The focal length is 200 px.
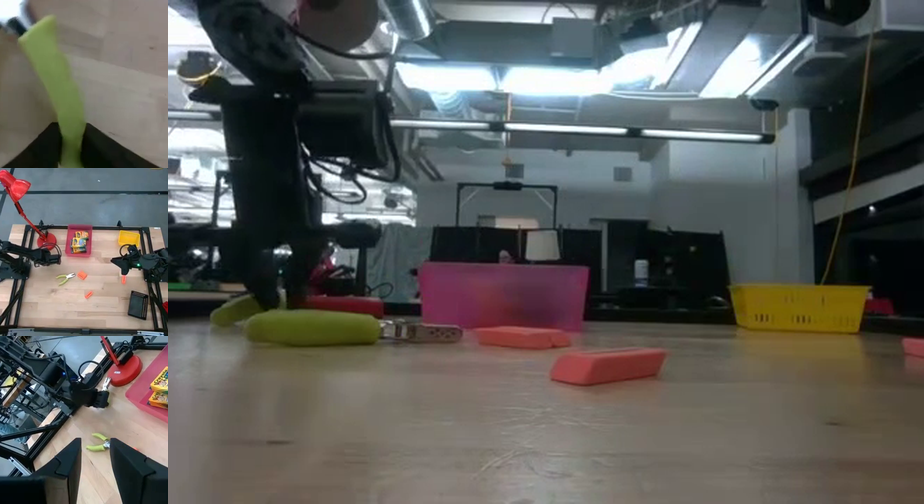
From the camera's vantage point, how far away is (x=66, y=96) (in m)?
0.088

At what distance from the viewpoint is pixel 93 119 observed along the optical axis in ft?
0.382

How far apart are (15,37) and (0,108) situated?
3.9 centimetres

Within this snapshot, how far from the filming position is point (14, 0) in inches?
3.13

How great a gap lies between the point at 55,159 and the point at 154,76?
0.082 metres

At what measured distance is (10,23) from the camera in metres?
0.079

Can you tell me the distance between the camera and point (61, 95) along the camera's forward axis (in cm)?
8.7

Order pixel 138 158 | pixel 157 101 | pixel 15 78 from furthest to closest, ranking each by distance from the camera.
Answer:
pixel 157 101 > pixel 15 78 > pixel 138 158

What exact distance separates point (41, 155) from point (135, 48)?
0.278 feet

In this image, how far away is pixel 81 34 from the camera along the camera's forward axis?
0.381 feet

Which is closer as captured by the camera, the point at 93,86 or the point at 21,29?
the point at 21,29

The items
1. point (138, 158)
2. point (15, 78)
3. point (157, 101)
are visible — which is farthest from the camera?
point (157, 101)

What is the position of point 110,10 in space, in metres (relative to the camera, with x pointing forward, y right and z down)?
(0.120, 0.014, -0.041)

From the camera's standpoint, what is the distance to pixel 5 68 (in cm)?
10.5

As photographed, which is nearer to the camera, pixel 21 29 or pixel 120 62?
pixel 21 29

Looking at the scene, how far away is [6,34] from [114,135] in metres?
0.083

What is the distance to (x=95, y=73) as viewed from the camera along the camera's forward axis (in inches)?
4.62

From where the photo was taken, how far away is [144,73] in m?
0.125

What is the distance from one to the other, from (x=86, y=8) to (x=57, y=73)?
0.050 m

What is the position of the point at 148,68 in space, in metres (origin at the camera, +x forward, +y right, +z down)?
(0.125, 0.036, -0.009)

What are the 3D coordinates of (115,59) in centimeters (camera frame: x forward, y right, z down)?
(12.1, 1.7, -1.4)

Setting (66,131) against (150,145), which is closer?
(66,131)
